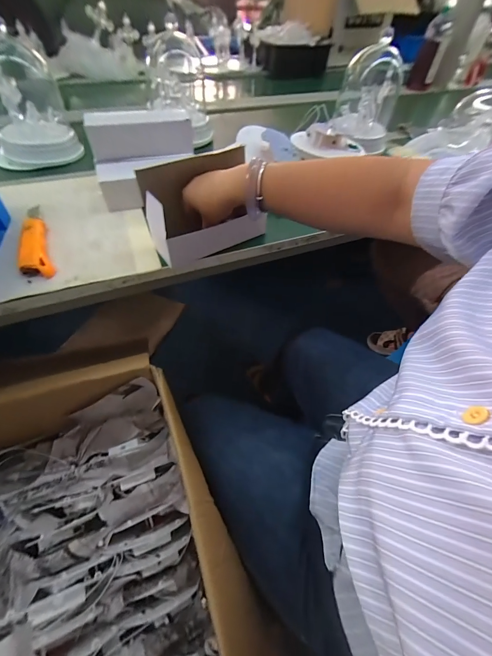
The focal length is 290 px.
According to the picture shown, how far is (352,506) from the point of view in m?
0.19

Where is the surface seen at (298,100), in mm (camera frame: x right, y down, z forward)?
(161, -697, 874)

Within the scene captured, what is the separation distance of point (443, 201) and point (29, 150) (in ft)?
2.31

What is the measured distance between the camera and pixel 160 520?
51.2cm

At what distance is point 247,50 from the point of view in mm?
1114

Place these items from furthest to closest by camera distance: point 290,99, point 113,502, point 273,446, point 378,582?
point 290,99
point 113,502
point 273,446
point 378,582

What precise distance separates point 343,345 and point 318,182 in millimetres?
340

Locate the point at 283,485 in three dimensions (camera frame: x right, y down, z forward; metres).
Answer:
(0.051, 0.215, 0.389)

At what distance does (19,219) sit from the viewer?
44.7cm

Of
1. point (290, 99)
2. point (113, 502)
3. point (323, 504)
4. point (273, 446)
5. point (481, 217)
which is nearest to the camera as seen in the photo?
point (481, 217)

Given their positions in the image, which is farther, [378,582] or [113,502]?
[113,502]

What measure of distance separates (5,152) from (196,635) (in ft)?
2.92

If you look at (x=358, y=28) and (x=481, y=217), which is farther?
(x=358, y=28)

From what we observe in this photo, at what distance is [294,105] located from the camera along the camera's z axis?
2.914 feet

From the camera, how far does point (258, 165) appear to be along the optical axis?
346 mm

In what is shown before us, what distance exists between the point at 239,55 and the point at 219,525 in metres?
1.52

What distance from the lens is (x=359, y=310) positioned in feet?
4.28

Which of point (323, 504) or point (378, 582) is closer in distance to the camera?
point (378, 582)

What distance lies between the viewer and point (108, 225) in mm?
463

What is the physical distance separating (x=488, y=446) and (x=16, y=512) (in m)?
0.64

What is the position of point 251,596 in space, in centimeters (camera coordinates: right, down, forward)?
(0.7, 34.7, 36.8)

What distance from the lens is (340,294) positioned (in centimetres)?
123.6

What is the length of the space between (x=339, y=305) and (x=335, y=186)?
1048 millimetres
